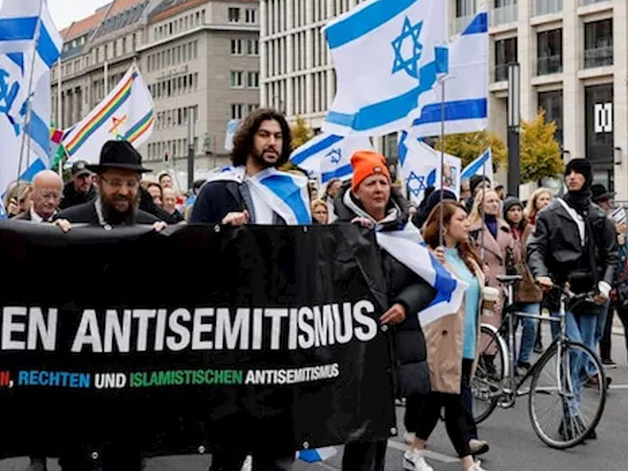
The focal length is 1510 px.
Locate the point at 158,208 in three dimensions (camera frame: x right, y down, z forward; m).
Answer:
(-1.01, -0.18, 9.79)

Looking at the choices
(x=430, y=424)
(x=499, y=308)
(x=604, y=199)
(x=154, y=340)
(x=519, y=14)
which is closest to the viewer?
(x=154, y=340)

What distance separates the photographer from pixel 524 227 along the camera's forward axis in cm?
1608

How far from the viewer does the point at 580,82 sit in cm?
7584

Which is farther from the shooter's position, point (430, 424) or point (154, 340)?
point (430, 424)

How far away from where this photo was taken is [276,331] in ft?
22.9

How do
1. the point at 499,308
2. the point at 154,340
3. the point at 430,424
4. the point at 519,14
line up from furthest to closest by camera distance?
the point at 519,14, the point at 499,308, the point at 430,424, the point at 154,340

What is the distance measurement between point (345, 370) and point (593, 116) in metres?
69.5

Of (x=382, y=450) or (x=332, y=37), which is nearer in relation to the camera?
(x=382, y=450)

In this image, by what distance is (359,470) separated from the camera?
748 cm

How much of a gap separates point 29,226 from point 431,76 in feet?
17.0

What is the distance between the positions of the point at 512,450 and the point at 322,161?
8840 millimetres

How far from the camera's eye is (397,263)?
7.78m

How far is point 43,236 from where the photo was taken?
21.5ft

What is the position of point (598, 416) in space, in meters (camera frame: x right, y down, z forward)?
(1.86, 1.19, 10.21)

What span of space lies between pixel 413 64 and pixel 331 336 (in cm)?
446

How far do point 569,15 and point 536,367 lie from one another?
220 ft

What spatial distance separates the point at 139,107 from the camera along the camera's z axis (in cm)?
1965

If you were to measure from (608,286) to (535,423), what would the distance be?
4.23 ft

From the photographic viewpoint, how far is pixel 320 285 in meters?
7.13

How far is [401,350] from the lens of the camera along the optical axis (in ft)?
26.4

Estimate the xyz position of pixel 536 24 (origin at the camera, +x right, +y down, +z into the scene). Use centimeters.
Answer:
(1133, -1080, 7839)

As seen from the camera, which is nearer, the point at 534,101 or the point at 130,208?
the point at 130,208
